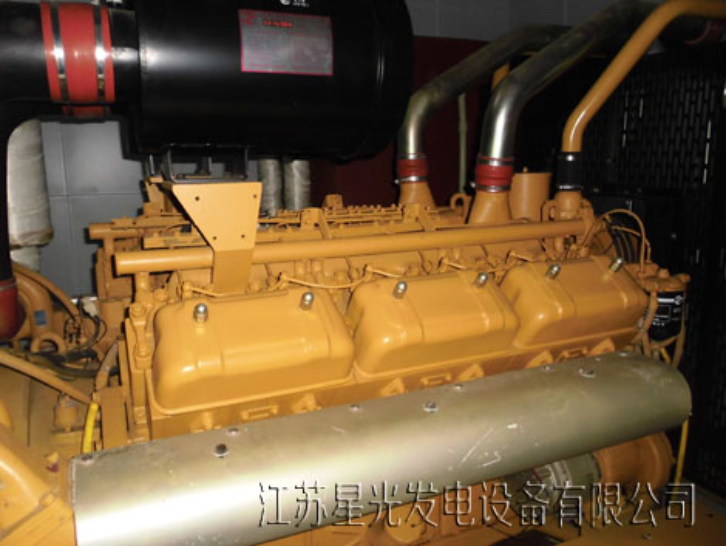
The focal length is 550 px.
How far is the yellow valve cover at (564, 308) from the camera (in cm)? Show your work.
Edge pixels: (511, 309), (646, 295)
True size ≈ 28.2 cm
Apparent size = √((646 - 511)² + (309 - 295)²) = 136 px
Distance = focal length × true size / apparent size = 550 × 28.2 / 136 = 114.0 cm
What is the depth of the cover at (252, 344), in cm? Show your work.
Edge pixels: (151, 367), (350, 335)
True size ≈ 32.6 cm
Apparent size = √((350 - 151)² + (367 - 335)²) = 202 px
Distance = focal length × true size / apparent size = 550 × 32.6 / 202 = 88.8 cm
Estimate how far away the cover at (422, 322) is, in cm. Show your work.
Edge pixels: (352, 337), (513, 312)
True size ≈ 30.3 cm
Apparent size = √((513 - 352)² + (337 - 312)²) = 163 px
Distance = focal length × true size / apparent size = 550 × 30.3 / 163 = 102.2 cm
